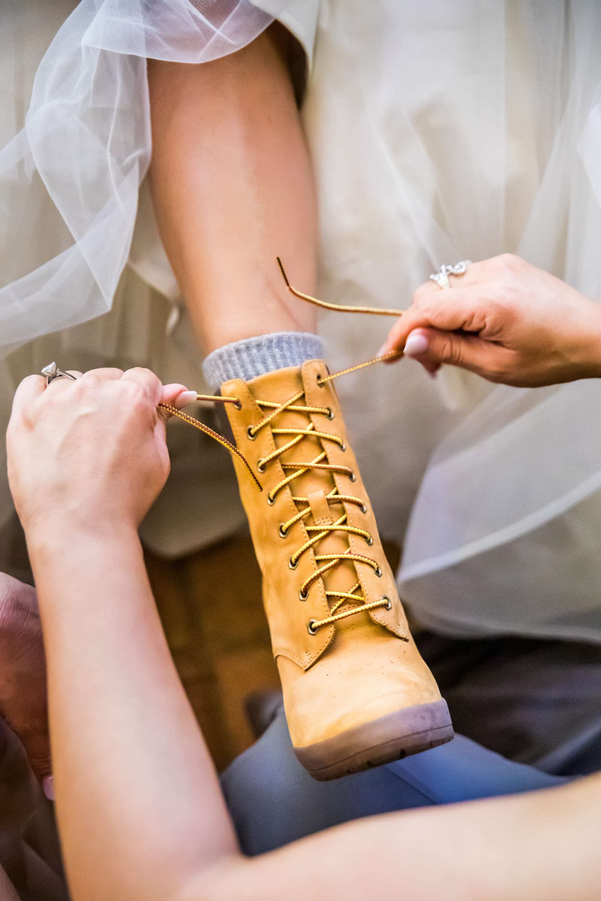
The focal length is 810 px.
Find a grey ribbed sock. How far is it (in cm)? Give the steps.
Location: (260, 356)
Opposite edges: (203, 370), (322, 341)
Size in pixels = sqrt((322 - 203)^2 + (370 - 341)^2) = 122 px
Actual size: about 8.7 cm
Depth = focal length * actual size / size in pixels = 810 * 8.7 / 122 = 57.8 cm
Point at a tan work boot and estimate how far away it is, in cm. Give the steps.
Location: (326, 580)
Opposite edges: (272, 375), (376, 764)
Size in pixels = sqrt((376 - 272)^2 + (764 - 375)^2) = 403 px
Actual size: about 27.5 cm
Depth = focal length * actual size / size in pixels = 810 * 27.5 / 403 = 55.3 cm
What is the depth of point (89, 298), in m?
0.576
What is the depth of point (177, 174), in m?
0.568
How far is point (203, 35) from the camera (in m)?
0.543
